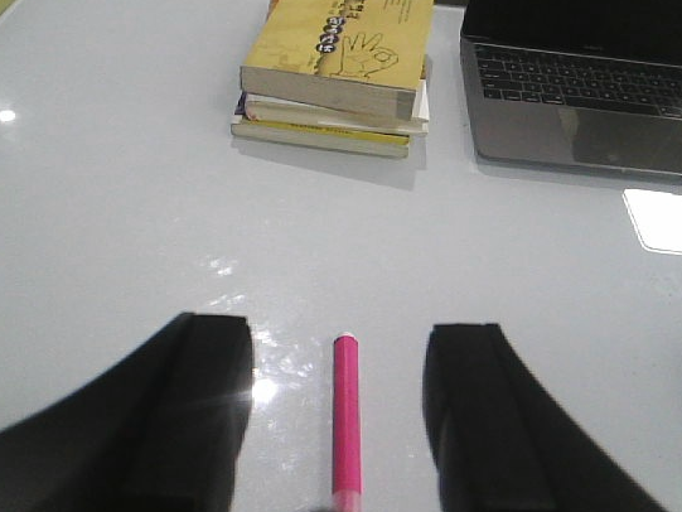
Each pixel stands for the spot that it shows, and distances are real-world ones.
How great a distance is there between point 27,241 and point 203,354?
0.383 meters

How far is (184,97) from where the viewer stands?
22.17 inches

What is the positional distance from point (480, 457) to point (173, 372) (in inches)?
1.90

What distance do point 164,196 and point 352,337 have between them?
19.4 centimetres

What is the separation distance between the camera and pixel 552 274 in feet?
1.498

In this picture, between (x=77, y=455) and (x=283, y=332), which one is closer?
(x=77, y=455)

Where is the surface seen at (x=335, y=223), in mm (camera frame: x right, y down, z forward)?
(-4, -25, 472)

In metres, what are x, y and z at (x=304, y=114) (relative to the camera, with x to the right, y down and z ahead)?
(-0.031, -0.120, 0.516)

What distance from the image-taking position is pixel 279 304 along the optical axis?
16.41 inches

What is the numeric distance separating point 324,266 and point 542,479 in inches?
14.47

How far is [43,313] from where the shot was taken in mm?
395

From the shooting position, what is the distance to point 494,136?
0.551 metres

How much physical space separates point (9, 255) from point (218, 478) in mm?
398

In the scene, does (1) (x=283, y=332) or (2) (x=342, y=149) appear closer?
(1) (x=283, y=332)

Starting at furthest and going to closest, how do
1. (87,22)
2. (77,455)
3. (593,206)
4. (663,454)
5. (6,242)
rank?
1. (87,22)
2. (593,206)
3. (6,242)
4. (663,454)
5. (77,455)

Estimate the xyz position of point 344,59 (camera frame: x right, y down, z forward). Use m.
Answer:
(0.003, -0.164, 0.508)

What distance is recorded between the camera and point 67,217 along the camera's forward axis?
1.481ft

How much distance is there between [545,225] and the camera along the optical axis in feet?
1.615

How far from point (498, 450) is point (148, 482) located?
1.75 inches

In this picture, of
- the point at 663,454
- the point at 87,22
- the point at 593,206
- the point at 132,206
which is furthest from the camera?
the point at 87,22

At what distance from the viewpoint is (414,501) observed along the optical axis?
13.35 inches

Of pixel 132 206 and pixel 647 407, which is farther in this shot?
pixel 132 206

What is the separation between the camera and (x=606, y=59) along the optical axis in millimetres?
664
